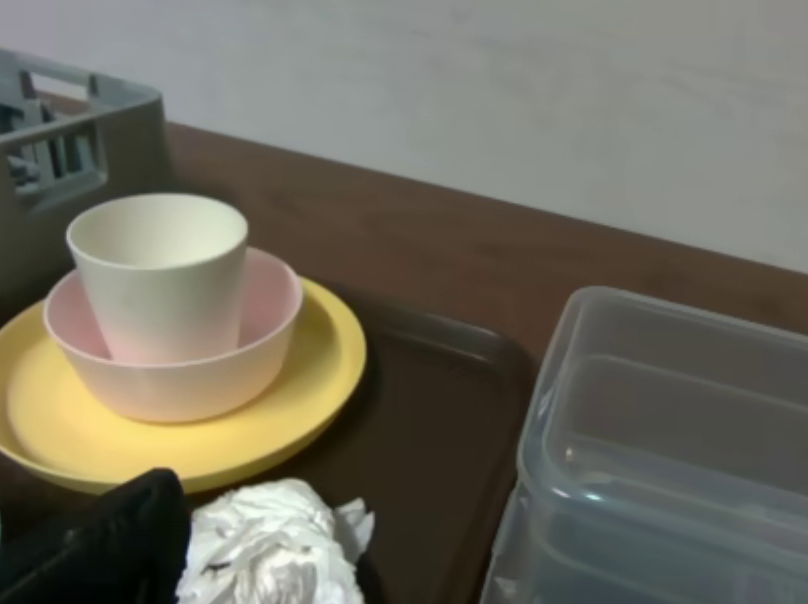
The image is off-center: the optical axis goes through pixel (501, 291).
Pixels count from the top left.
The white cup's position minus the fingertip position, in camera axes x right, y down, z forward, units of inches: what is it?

(-6.6, -2.3, 8.9)

